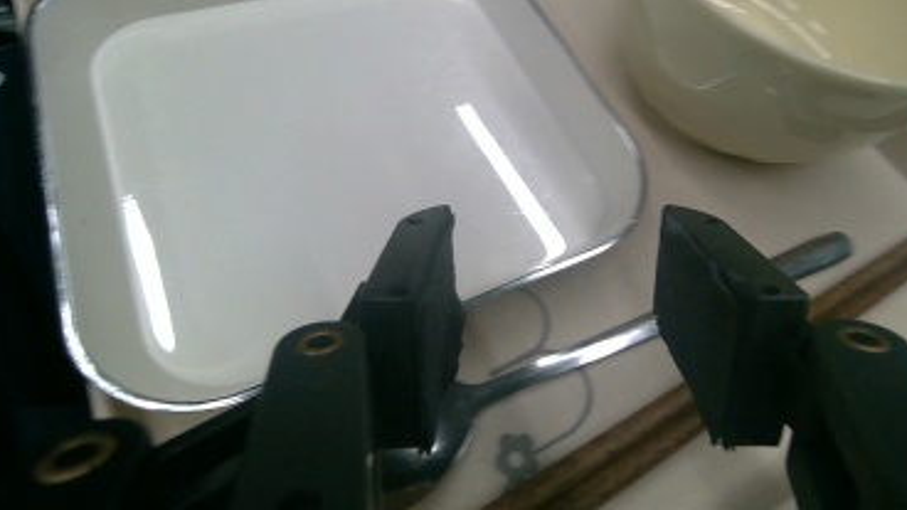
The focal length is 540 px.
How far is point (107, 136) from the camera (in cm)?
16.1
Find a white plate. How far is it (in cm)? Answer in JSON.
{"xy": [304, 85], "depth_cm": 18.2}
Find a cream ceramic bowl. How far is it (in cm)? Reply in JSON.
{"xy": [817, 25], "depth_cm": 21.6}
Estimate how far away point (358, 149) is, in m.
0.173
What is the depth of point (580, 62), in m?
0.206
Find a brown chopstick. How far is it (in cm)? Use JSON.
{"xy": [580, 481], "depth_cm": 13.3}
